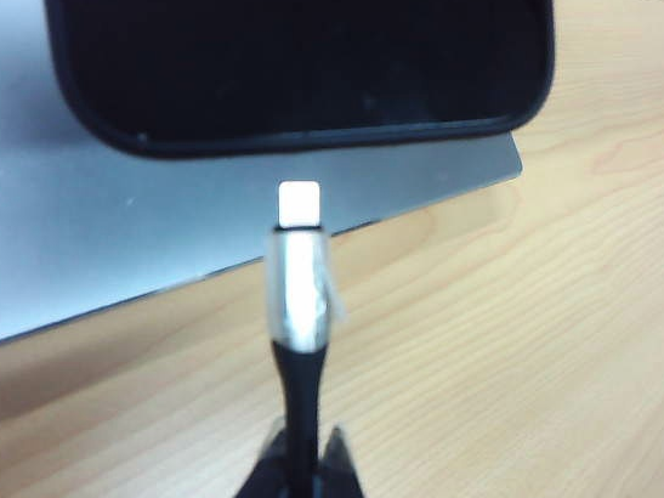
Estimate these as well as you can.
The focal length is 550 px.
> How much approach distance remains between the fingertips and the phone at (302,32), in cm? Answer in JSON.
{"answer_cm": 1.8}
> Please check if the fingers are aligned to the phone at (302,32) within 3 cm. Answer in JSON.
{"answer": false}
